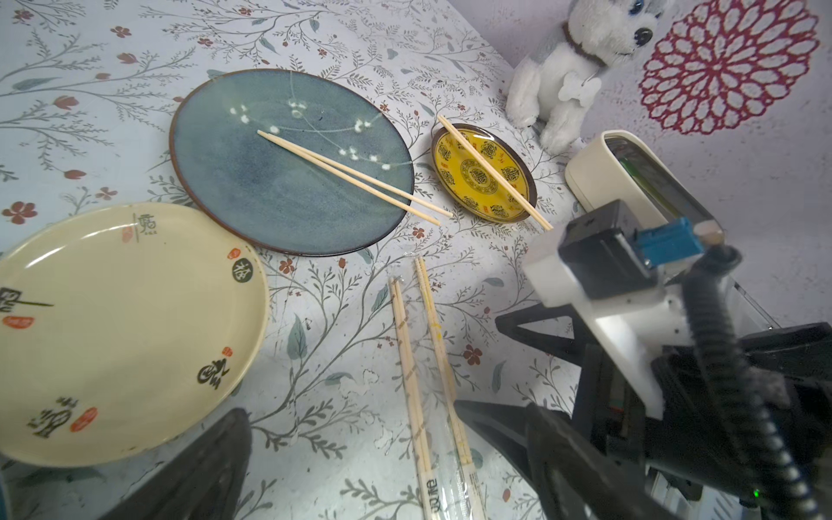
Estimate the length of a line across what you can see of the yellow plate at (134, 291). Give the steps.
Physical size ≈ 14.6 cm
Edges: (134, 204), (134, 453)
Size in pixels = 453 - 204 = 249 px
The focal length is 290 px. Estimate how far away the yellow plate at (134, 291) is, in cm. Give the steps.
Depth = focal length · physical size / size in pixels = 290 · 14.6 / 249 = 17.0 cm
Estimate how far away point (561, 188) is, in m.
0.446
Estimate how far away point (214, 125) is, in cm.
24.8
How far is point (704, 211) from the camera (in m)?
0.400
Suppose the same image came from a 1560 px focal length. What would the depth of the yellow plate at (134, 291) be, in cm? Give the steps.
Depth = focal length · physical size / size in pixels = 1560 · 14.6 / 249 = 91.5 cm
